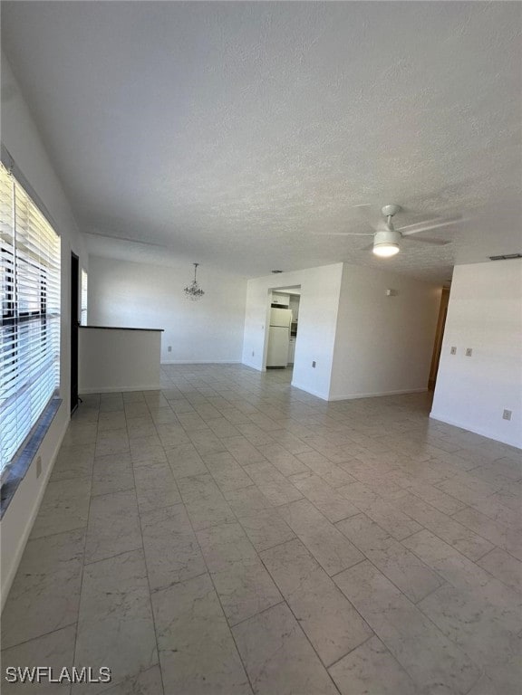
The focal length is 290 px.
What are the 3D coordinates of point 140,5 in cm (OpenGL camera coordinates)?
(-39, 110, -95)

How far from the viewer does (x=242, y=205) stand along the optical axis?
2.61 metres

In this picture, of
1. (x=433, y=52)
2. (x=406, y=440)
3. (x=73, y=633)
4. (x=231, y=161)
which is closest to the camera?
(x=433, y=52)

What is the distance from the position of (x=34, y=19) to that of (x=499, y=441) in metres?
5.30

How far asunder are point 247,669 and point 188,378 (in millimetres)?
4989

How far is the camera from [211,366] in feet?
24.0

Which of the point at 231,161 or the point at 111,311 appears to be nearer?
the point at 231,161

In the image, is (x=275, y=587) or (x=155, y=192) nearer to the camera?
(x=275, y=587)

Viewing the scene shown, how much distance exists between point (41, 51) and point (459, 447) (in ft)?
15.3

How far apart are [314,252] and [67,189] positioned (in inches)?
117

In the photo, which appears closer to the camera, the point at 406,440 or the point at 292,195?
the point at 292,195

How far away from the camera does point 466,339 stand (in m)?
4.20

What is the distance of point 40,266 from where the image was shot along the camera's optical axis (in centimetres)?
201

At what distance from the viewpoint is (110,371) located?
15.2 feet

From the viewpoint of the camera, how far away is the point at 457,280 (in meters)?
4.29

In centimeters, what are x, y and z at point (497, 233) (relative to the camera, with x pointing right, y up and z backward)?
(225, 109, -279)

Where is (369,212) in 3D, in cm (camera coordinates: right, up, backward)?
(92, 115, -248)

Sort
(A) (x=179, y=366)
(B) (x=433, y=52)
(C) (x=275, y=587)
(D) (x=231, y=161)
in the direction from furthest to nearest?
(A) (x=179, y=366) > (D) (x=231, y=161) > (C) (x=275, y=587) > (B) (x=433, y=52)

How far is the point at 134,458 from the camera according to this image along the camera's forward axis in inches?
106

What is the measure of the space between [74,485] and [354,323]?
14.4 ft

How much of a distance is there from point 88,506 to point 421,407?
503 cm

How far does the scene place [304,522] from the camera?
2.01 m

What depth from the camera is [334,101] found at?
4.25 feet
